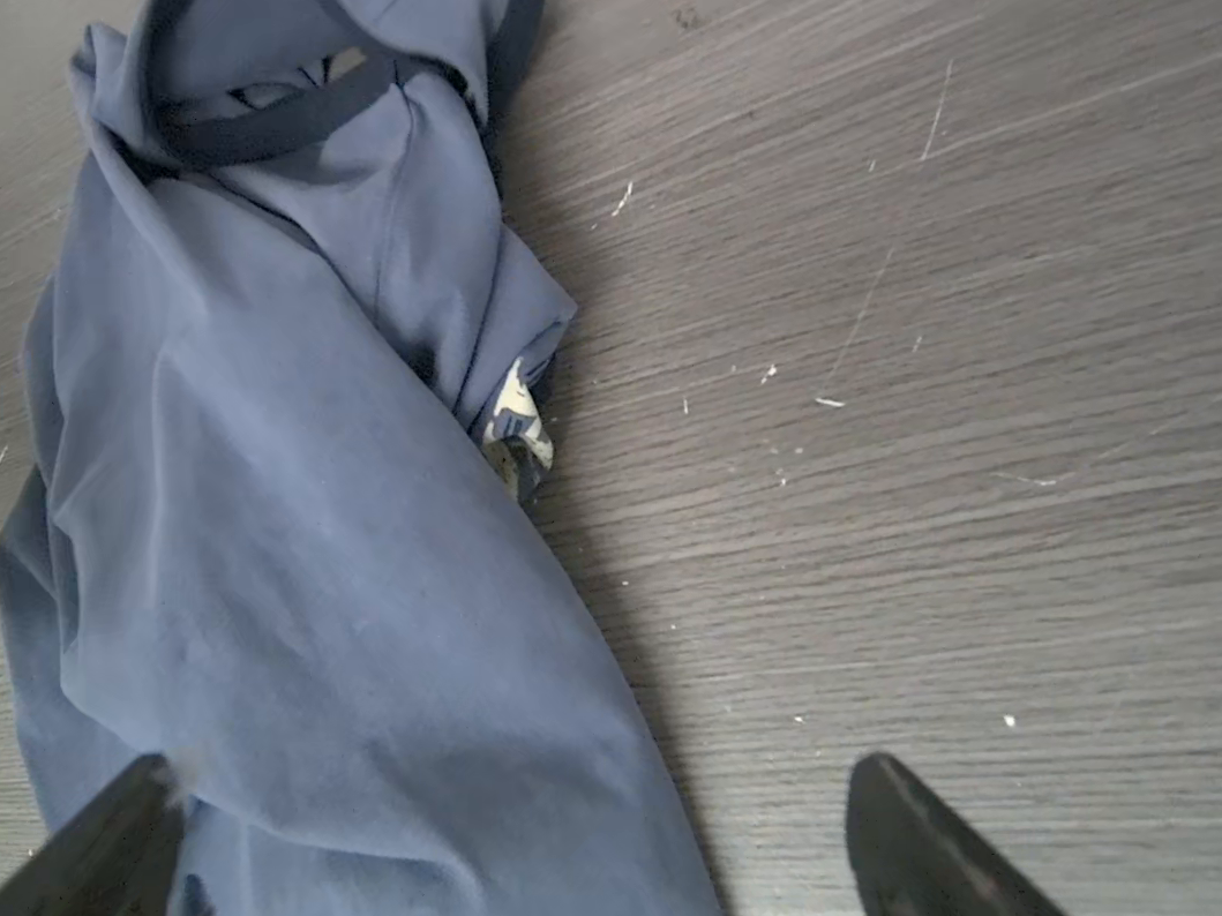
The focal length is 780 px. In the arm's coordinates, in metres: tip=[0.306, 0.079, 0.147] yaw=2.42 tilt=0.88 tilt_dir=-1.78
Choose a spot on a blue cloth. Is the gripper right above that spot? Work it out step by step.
Blue cloth: at (285, 593)
Where the gripper would land: (769, 671)
Offset right in the image ≈ -0.130 m
Offset up in the image ≈ 0.019 m
Image right, in the arm's axes = (cos(yaw), sin(yaw)) = (cos(2.42), sin(2.42)) = (-0.751, 0.661)
Image up, in the arm's axes = (-sin(yaw), cos(yaw)) = (-0.661, -0.751)
Move = offset right × image right + offset up × image up = -0.130 × (-0.751, 0.661) + 0.019 × (-0.661, -0.751) = (0.085, -0.100) m
Target = tip + move = (0.306, 0.079) + (0.085, -0.100) = (0.391, -0.021) m
Distance to move = √(0.085² + (-0.100)²) = 0.131 m
Lined up (within 0.02 m)? 0.131 ≥ 0.02, so no
